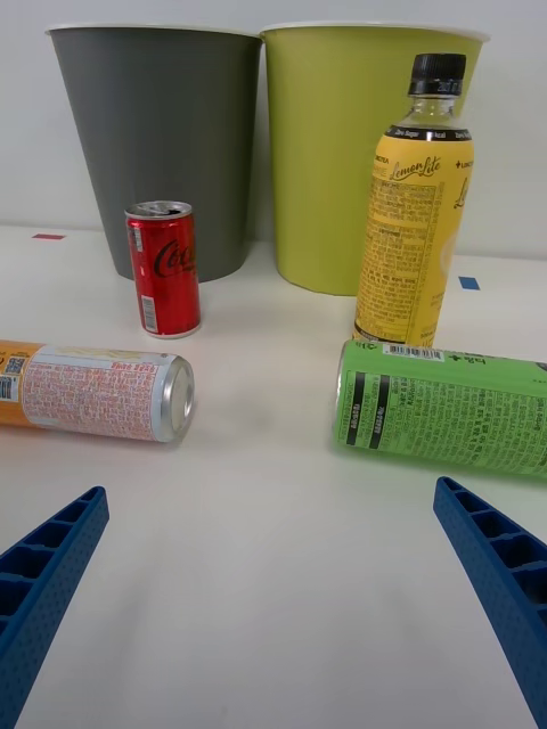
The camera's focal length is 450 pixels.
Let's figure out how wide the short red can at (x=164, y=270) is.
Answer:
50 millimetres
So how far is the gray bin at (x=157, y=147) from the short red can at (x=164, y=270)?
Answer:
135 millimetres
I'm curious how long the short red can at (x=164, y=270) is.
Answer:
110 millimetres
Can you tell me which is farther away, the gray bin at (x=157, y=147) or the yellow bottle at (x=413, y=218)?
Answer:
The gray bin
